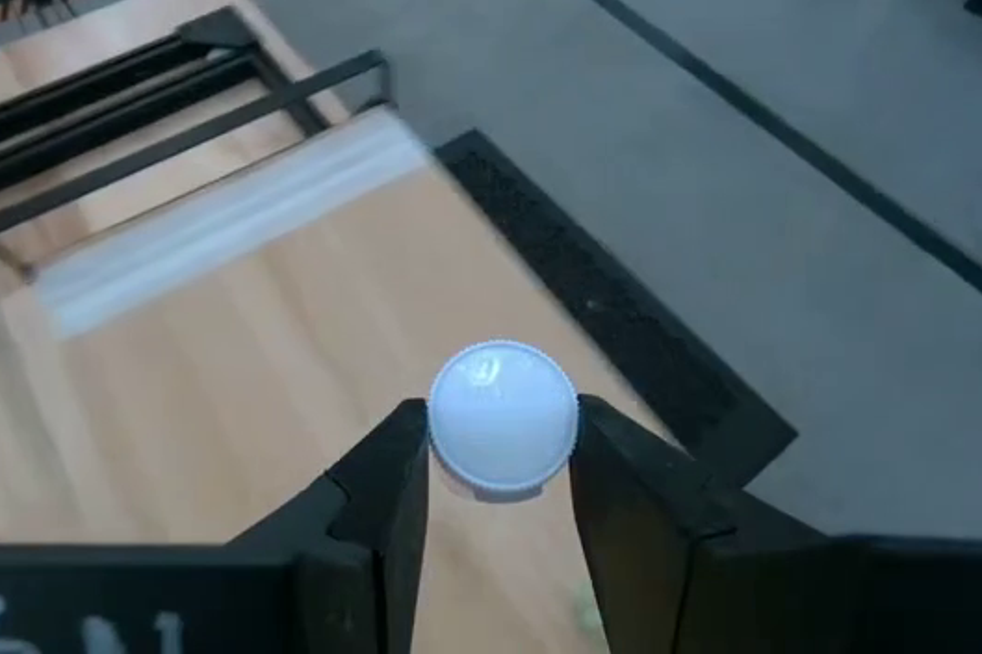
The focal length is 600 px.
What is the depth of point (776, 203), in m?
1.538
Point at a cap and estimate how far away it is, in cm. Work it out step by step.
Location: (503, 418)
Edge pixels: (503, 339), (503, 502)
Size in the image = 502 - 339 = 163 px
Actual size ≈ 2.8 cm
Distance from the camera = focal length * actual size / size in the image = 600 * 2.8 / 163 = 10.3 cm
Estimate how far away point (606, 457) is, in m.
0.085
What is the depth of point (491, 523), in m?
0.229
